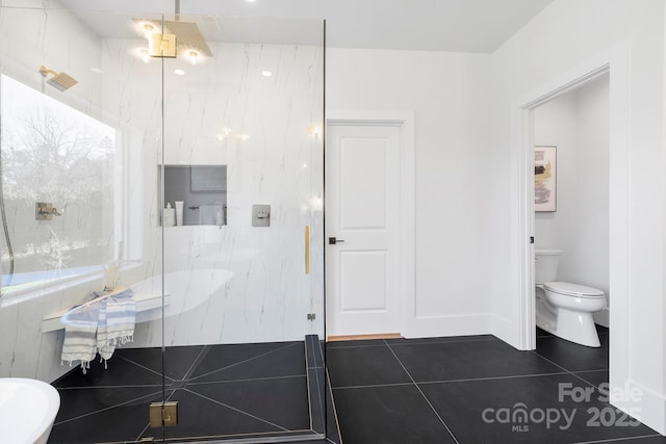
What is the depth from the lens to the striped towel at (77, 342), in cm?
169.2
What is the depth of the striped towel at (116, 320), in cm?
172.4
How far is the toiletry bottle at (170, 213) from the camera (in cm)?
178.6
